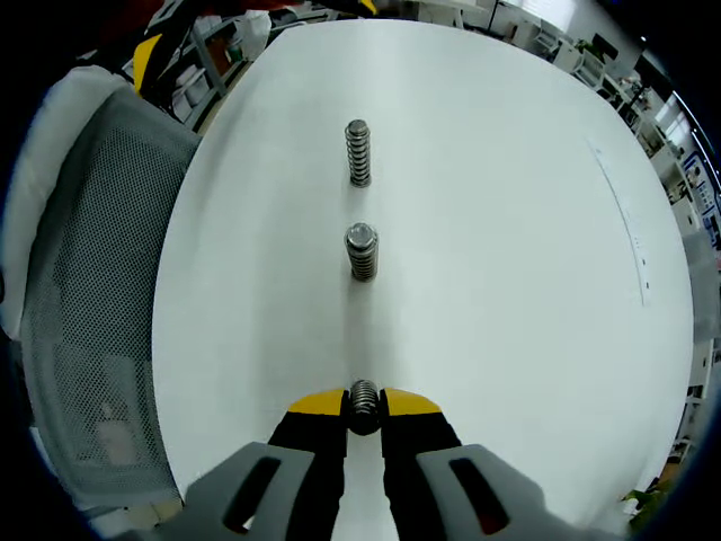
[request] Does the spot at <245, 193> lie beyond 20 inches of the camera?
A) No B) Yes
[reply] A
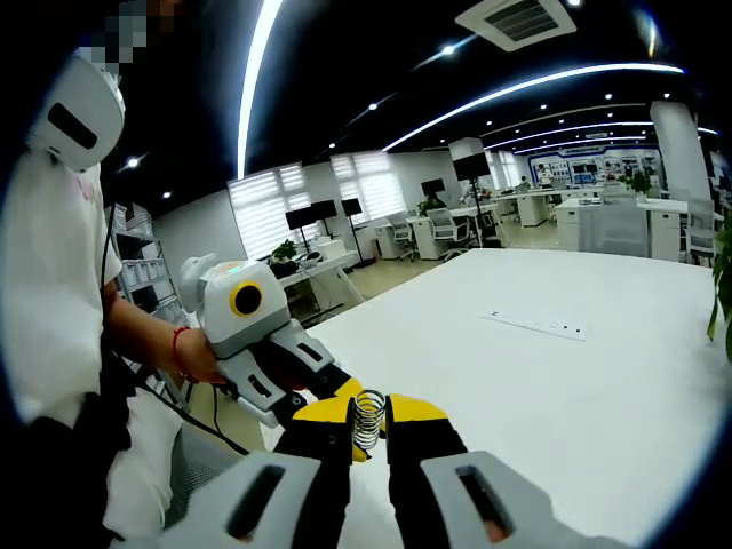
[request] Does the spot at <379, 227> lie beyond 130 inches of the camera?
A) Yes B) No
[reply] A
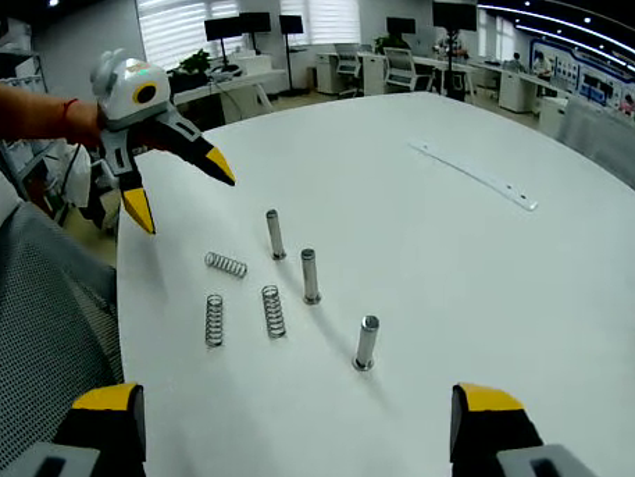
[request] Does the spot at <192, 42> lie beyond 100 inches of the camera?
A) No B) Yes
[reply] B
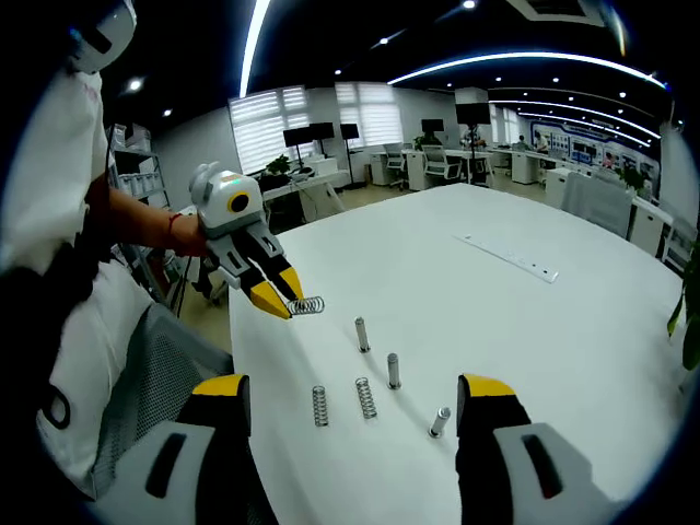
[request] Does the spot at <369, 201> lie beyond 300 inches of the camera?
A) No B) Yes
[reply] A
